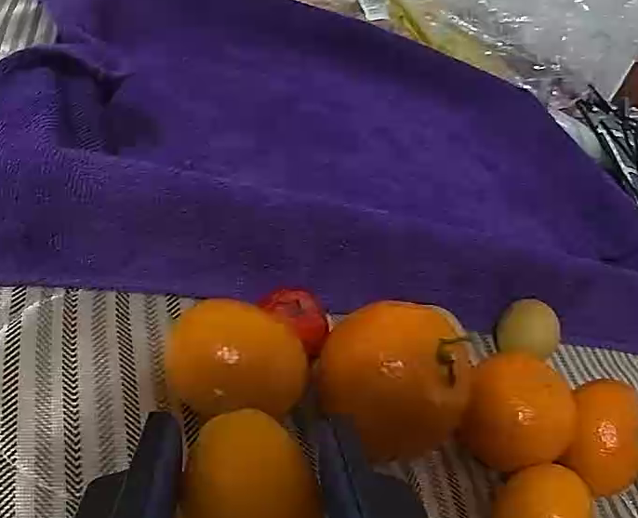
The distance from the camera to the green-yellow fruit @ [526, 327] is 8.3 inches.
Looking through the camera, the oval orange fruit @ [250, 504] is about 4.0 inches away.
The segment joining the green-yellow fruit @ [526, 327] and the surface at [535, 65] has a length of 11.1 inches.
